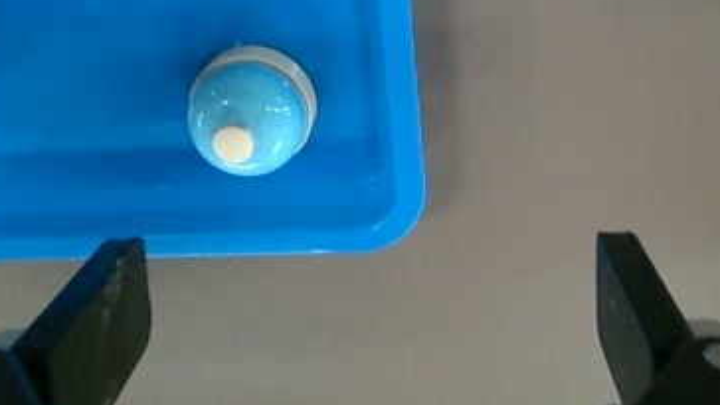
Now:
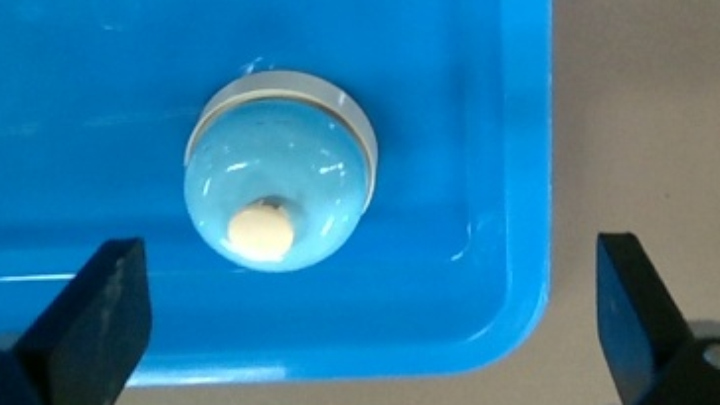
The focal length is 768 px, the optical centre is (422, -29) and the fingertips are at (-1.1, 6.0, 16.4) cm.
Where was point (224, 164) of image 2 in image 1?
[211, 103]
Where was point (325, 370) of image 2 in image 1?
[279, 247]
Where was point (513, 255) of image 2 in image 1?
[399, 166]
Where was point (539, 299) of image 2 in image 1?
[420, 201]
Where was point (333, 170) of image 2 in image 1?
[281, 109]
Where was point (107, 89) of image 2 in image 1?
[138, 57]
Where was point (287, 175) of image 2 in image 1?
[250, 110]
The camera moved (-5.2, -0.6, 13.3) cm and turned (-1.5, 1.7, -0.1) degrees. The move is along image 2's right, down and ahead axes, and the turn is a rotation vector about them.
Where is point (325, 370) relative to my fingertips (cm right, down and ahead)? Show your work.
Same point in image 1: (279, 247)
Lens distortion: small
Without the rotation = (279, 247) rotated by (1.5, -1.7, 0.1) degrees = (256, 226)
Disparity in y = 226 - 370 = -144 px
Pixels from centre = 226 - (-29) = 255 px
Depth = (focal length * move down - pixels from centre * move ahead) / disparity = (768 * (-0.6) - 255 * 13.3) / (-144) = (-460.8 - 3391.5) / (-144) = -3852.3 / (-144) = 26.8 cm
Right of the camera = (x - centre x) * depth / focal length = (325 - 422) * 26.8 / 768 = -3.4 cm
Down from the camera = (y - centre y) * depth / focal length = (370 - (-29)) * 26.8 / 768 = 13.9 cm
Offset = (right, down, depth) - fingertips = (-3.4, 13.9, 26.8) - (-1.1, 6.0, 16.4) = (-2.3, 7.9, 10.4) cm
Between the fingers? no
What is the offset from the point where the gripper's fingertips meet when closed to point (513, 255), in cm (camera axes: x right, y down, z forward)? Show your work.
Same point in image 1: (399, 166)
Lens distortion: small
Without the rotation = (399, 166) rotated by (1.5, -1.7, 0.1) degrees = (376, 145)
Disparity in x = 376 - 513 = -137 px
Pixels from centre = 376 - 422 = -46 px
Depth = (focal length * move right - pixels from centre * move ahead) / disparity = (768 * (-5.2) - (-46) * 13.3) / (-137) = (-3993.6 - (-611.8)) / (-137) = -3381.8 / (-137) = 24.7 cm
Right of the camera = (x - centre x) * depth / focal length = (513 - 422) * 24.7 / 768 = 2.9 cm
Down from the camera = (y - centre y) * depth / focal length = (255 - (-29)) * 24.7 / 768 = 9.1 cm
Offset = (right, down, depth) - fingertips = (2.9, 9.1, 24.7) - (-1.1, 6.0, 16.4) = (4.0, 3.1, 8.3) cm
Between the fingers? no
